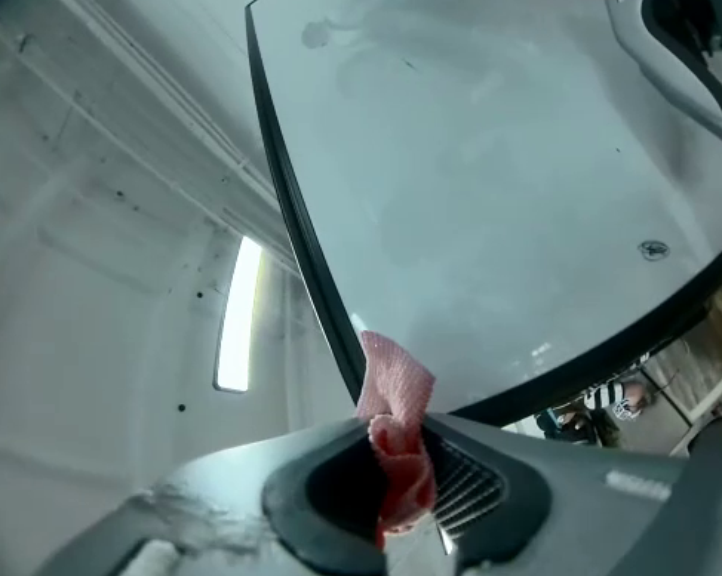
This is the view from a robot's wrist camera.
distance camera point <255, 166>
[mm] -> 2477 millimeters
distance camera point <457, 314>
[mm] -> 117 millimeters
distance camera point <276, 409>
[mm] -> 2119 millimeters
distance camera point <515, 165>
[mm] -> 107 millimeters
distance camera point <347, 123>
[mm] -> 159 millimeters
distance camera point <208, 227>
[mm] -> 2446 millimeters
